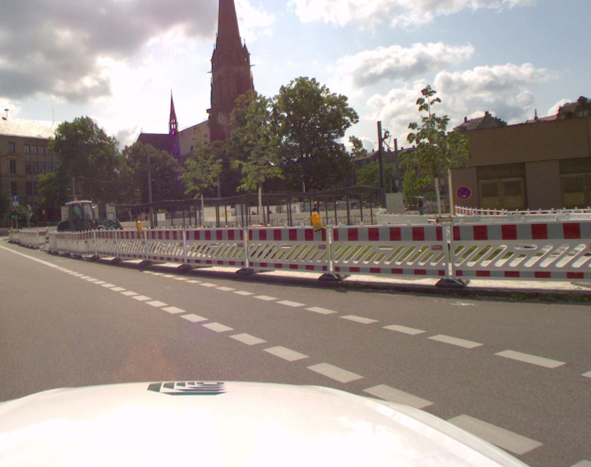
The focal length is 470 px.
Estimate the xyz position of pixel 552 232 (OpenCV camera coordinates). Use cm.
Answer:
(387, -4, 867)

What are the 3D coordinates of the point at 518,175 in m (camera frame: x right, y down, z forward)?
(9.50, -2.65, 23.99)

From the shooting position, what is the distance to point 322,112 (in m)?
78.1

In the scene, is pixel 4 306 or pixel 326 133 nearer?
pixel 4 306

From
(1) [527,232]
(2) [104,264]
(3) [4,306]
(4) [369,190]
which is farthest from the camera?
(4) [369,190]

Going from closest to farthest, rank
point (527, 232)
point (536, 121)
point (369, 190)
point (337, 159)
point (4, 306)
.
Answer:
1. point (4, 306)
2. point (527, 232)
3. point (536, 121)
4. point (369, 190)
5. point (337, 159)

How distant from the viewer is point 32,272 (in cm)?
1263

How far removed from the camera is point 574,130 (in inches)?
908

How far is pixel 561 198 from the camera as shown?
76.6ft

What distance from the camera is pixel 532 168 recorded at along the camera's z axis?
2355cm

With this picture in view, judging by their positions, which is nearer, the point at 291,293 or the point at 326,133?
the point at 291,293

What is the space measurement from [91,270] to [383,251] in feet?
32.3

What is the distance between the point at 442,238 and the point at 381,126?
26308 mm

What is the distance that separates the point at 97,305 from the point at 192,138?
52.4ft

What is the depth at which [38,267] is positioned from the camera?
14271 mm

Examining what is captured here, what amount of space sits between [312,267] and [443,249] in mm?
8113

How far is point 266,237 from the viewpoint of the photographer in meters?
10.9

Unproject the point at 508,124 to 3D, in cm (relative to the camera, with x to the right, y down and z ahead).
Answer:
(905, -487, 2360)

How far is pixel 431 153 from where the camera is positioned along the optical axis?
17932 millimetres

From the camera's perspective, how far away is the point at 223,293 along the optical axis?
847 cm

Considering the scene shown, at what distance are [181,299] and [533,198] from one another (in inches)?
777

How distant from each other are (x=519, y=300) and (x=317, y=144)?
6595cm

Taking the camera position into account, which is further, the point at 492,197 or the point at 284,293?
the point at 492,197
